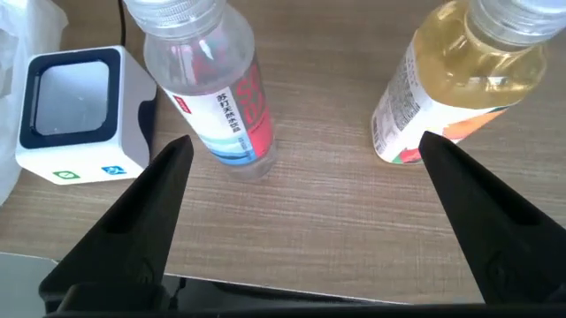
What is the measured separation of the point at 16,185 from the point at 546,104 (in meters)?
0.559

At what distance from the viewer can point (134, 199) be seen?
84mm

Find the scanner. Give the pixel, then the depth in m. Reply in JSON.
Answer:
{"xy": [76, 111], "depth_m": 0.251}

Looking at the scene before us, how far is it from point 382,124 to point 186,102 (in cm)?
16.7

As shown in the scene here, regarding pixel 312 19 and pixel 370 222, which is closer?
pixel 370 222

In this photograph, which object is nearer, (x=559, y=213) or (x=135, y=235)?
(x=135, y=235)

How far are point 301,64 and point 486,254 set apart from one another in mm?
292

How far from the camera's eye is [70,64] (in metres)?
0.264

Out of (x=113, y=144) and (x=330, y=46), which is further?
(x=330, y=46)

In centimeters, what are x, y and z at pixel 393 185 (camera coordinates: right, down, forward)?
(10.9, 2.8, 27.7)

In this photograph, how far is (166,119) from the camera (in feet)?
1.015

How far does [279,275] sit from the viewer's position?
250mm

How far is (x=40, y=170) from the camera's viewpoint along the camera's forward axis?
0.255m

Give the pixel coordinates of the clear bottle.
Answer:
[217,88]

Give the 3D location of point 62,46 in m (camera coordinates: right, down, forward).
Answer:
(-0.260, -0.132, 0.340)

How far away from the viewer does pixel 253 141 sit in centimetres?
20.9

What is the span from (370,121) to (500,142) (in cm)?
13.2

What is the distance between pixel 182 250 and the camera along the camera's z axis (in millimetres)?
260

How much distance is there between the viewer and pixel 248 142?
205mm
